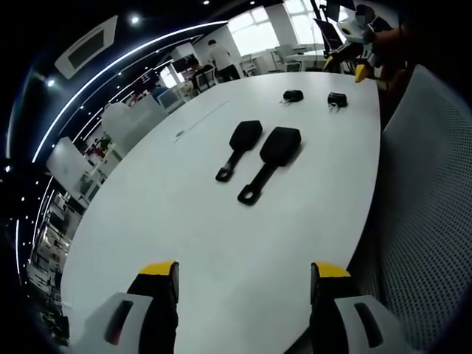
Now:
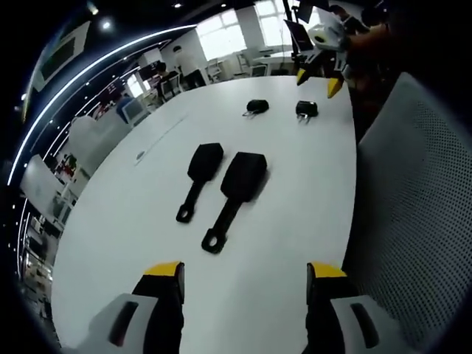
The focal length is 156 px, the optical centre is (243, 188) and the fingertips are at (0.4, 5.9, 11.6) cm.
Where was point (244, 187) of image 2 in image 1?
[280, 154]
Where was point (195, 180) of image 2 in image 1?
[235, 149]
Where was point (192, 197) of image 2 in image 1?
[232, 162]
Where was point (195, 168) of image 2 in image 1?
[236, 140]
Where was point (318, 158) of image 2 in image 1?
[345, 139]
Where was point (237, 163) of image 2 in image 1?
[275, 135]
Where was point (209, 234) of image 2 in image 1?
[246, 189]
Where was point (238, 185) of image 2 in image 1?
[275, 153]
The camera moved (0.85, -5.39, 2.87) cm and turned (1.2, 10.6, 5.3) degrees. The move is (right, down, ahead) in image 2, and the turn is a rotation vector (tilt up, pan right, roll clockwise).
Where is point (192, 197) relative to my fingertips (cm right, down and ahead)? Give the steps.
Same point in image 1: (232, 162)
Lens distortion: small
Without the rotation = (232, 162) rotated by (-1.2, -10.6, -5.3) degrees = (200, 167)
Shift in y = 167 − 197 = -30 px
Pixels from centre = 167 − 188 = -21 px
Depth = (focal length × move down − pixels from centre × move ahead) ÷ shift = (156 × (-5.39) − (-21) × 2.87) ÷ (-30) = (-840.84 − (-60.27)) ÷ (-30) = -780.57 ÷ (-30) = 26.0 cm
Right of the camera ≈ -8.7 cm
Down from the camera ≈ 1.5 cm
From the fingertips = (right, down, depth) − fingertips = (-8.7, 1.5, 26.0) − (0.4, 5.9, 11.6) = (-9.1, -4.4, 14.4) cm
Would closing now pinch that exact spot? no
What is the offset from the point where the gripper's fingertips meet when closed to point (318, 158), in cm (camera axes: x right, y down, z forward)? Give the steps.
Same point in image 1: (345, 139)
Lens distortion: too large to triangulate
Depth by eye ≈ 24.1 cm
Right of the camera ≈ 12.8 cm
Down from the camera ≈ -5.0 cm
From the fingertips = (right, down, depth) − fingertips = (12.8, -5.0, 24.1) − (0.4, 5.9, 11.6) = (12.4, -10.9, 12.5) cm
Would closing now pinch that exact spot? no
